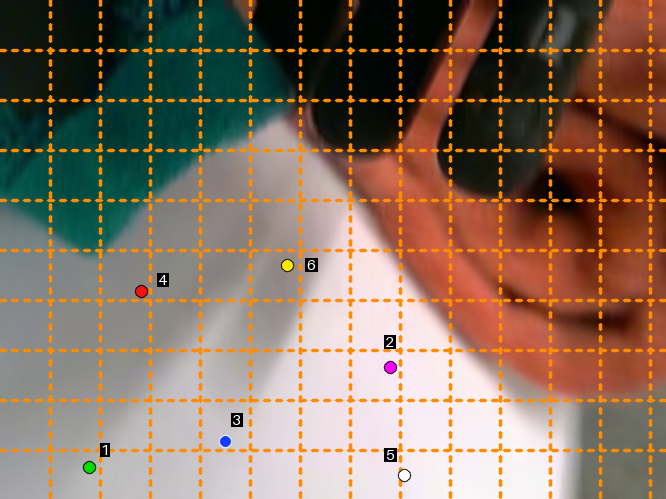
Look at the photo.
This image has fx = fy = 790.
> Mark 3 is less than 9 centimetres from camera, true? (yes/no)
No
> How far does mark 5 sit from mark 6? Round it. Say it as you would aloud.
Six centimetres
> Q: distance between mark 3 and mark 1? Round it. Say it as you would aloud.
Three centimetres
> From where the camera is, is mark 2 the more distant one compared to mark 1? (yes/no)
Yes
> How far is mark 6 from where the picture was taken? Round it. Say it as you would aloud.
Nineteen centimetres
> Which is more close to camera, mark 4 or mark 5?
Mark 4
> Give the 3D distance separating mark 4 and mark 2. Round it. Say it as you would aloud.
Seven centimetres
